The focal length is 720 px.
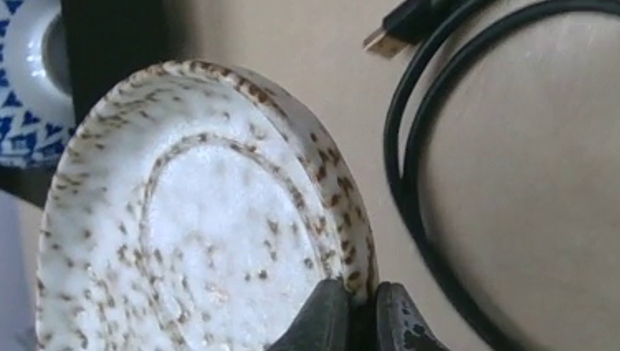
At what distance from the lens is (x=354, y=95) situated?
28.3 centimetres

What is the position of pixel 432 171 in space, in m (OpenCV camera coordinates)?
(0.044, -0.002, 0.256)

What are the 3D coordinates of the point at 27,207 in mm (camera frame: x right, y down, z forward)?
(-274, 30, 733)

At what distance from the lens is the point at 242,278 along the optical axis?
17.7cm

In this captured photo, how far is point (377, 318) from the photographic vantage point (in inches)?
4.89

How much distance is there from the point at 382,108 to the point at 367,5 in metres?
0.039

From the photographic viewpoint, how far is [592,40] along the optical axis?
0.630 ft

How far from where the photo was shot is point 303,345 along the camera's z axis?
10.2 cm

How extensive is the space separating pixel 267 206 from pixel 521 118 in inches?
3.75

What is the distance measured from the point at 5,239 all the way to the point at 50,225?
620 millimetres

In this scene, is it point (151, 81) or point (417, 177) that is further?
point (417, 177)

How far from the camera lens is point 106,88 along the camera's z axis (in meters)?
0.344

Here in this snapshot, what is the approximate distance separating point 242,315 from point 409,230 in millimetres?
94

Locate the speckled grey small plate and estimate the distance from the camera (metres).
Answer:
(190, 222), 0.185 metres

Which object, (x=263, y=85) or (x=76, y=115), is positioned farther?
(x=76, y=115)

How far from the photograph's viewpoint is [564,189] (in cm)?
21.0

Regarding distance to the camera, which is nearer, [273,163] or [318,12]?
[273,163]

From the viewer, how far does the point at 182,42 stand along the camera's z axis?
0.395 metres
